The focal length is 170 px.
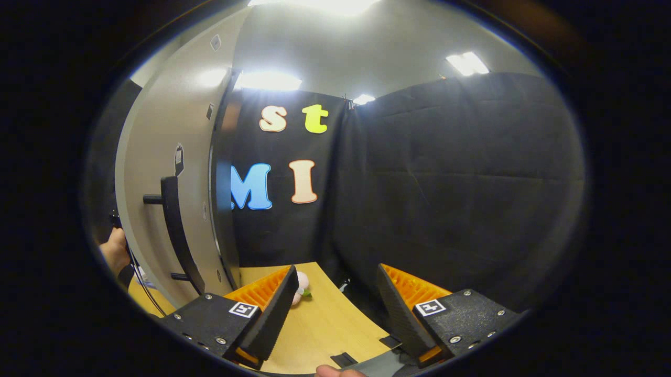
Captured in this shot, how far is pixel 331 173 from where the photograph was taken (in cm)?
113.9

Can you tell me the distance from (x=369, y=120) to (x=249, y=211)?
0.97 meters

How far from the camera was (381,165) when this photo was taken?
88.1 centimetres

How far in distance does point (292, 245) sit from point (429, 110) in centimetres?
115.4

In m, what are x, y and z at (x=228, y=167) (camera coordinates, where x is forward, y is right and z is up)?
(0.514, -0.392, 0.104)

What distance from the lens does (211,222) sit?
1.120 ft

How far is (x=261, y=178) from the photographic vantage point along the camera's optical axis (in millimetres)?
911

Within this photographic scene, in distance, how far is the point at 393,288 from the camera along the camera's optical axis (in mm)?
95

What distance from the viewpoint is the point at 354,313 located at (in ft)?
1.62

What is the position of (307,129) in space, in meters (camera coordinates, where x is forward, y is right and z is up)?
(1.095, -0.198, 0.503)

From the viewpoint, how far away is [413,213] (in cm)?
70.4

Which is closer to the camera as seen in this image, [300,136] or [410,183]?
[410,183]

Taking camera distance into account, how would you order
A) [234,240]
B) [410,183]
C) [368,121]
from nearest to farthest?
[234,240]
[410,183]
[368,121]

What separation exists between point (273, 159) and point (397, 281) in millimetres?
1009

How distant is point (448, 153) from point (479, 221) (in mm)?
345

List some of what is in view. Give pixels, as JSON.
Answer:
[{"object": "swung-out door", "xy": [157, 173]}, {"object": "wooden tabletop", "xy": [320, 324]}]

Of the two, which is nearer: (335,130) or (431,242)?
(431,242)

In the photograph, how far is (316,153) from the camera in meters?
1.10
